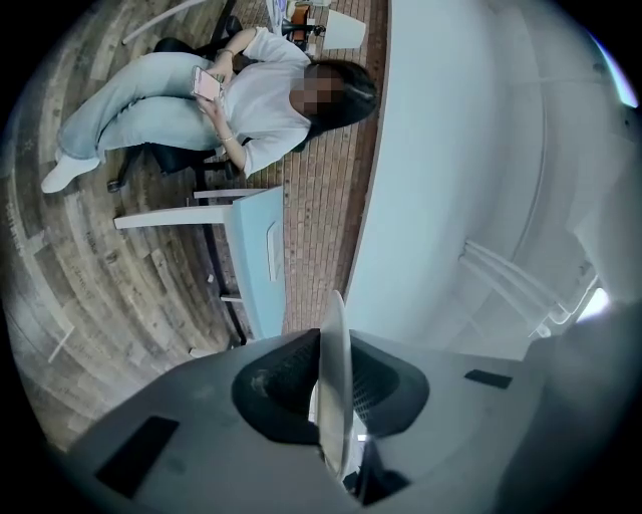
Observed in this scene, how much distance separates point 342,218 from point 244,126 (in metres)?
1.007

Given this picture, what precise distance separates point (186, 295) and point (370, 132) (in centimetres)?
197.9

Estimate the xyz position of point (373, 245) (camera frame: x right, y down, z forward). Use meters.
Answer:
(0.465, -0.096, 1.315)

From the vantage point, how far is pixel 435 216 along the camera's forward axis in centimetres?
121.6

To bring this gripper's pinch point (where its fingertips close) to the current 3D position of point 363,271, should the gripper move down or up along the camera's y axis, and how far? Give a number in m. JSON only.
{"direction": "down", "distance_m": 0.097}

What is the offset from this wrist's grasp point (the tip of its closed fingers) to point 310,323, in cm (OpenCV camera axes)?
(-16.0, 86.9, 185.6)

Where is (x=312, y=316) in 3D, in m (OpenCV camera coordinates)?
(-0.119, 0.788, 1.893)

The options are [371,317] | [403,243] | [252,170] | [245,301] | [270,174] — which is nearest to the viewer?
[252,170]

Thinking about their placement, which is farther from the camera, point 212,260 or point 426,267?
point 426,267

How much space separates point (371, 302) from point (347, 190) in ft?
4.112

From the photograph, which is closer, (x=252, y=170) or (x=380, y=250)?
(x=252, y=170)

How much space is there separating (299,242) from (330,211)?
0.398 metres

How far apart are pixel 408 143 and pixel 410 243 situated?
2.879 ft

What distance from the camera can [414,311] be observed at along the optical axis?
190.1cm

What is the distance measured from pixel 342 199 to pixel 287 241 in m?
0.615

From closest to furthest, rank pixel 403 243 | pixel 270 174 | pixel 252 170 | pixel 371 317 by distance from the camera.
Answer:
pixel 252 170 → pixel 270 174 → pixel 403 243 → pixel 371 317

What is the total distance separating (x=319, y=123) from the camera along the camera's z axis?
0.445 meters

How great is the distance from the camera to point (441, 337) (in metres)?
1.940

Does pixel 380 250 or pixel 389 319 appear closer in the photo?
pixel 380 250

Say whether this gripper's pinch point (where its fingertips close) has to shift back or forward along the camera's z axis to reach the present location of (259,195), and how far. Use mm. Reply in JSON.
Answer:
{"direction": "forward", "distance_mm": 469}

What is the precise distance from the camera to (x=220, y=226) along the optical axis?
1.206m

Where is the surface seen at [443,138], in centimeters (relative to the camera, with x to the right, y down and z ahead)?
(101.6, -98.4, 86.2)

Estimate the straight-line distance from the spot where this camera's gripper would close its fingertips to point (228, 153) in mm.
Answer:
647

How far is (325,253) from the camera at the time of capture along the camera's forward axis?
146.7cm

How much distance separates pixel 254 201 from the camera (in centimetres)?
53.1

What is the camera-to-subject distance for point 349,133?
97.1cm

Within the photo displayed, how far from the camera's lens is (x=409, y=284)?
1608 millimetres
